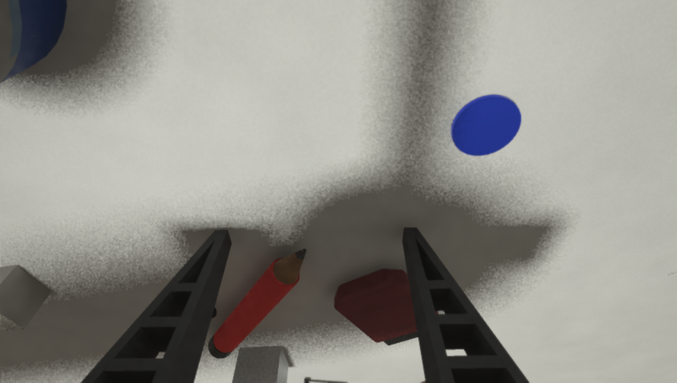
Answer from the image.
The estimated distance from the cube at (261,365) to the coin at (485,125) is 158 millimetres.
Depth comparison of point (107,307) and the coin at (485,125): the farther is point (107,307).
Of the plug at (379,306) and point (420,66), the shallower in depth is point (420,66).
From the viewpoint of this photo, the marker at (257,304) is 138 millimetres away.
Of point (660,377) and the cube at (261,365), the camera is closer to the cube at (261,365).
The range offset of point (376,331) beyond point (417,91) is 65 millimetres.
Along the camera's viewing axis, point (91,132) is 101 millimetres out.
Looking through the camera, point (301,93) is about 93 millimetres away.
